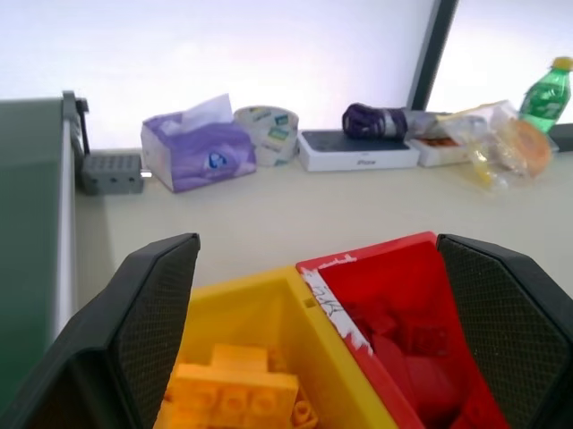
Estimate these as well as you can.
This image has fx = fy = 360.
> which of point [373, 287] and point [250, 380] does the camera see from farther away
Point [373, 287]
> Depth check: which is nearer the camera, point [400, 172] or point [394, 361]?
Point [394, 361]
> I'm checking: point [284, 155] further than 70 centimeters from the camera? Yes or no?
No
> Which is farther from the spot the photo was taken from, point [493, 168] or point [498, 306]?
Point [493, 168]
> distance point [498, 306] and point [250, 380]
14.6 centimeters
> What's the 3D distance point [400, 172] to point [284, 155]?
17.8 centimeters
